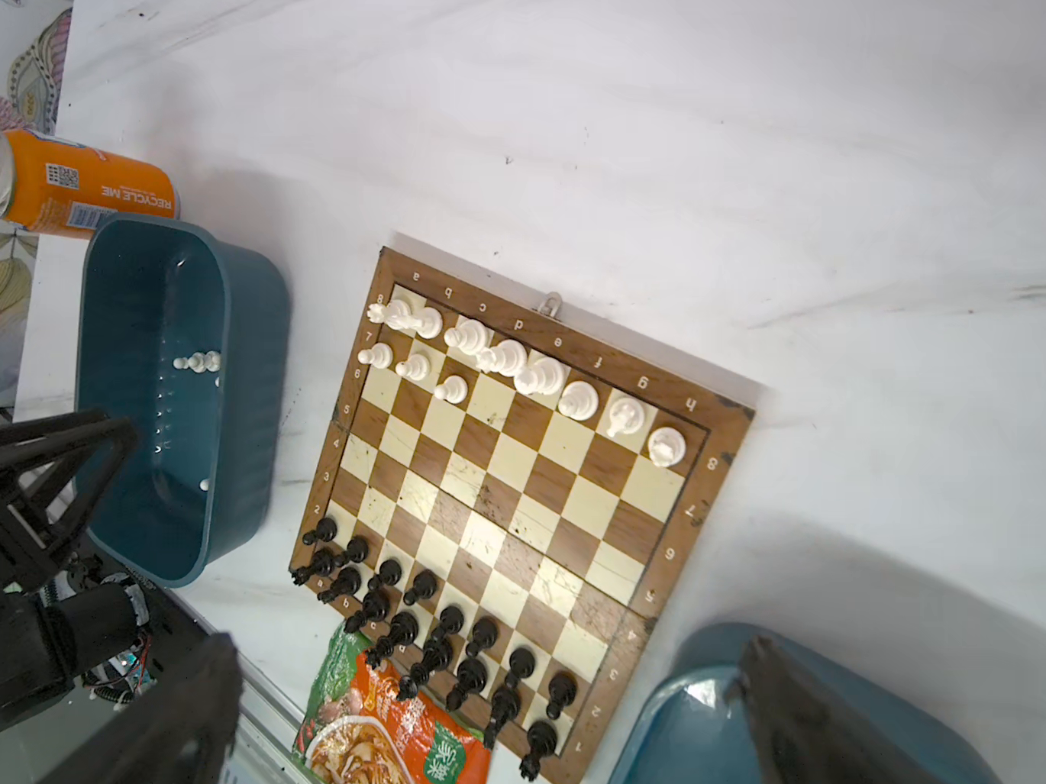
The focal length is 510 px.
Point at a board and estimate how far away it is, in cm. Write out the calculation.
Pixel: (496, 492)
Edge pixels: (322, 446), (665, 604)
Span in pixels = sqrt((665 - 322)^2 + (604 - 446)^2) = 378 px
Real span ≈ 24.0 cm
Distance = focal length * real span / span in pixels = 510 * 24.0 / 378 = 32.4 cm
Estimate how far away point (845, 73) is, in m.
0.242
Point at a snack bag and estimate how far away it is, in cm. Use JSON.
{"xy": [389, 750], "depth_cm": 36.6}
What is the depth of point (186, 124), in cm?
43.2
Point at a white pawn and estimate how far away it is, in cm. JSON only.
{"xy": [374, 355], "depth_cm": 32.6}
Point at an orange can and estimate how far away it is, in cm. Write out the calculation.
Pixel: (48, 183)
Edge pixels: (61, 234), (85, 145)
Span in pixels = sqrt((85 - 61)^2 + (234 - 145)^2) = 92 px
Real span ≈ 6.3 cm
Distance = focal length * real span / span in pixels = 510 * 6.3 / 92 = 34.9 cm
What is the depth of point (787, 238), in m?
0.255
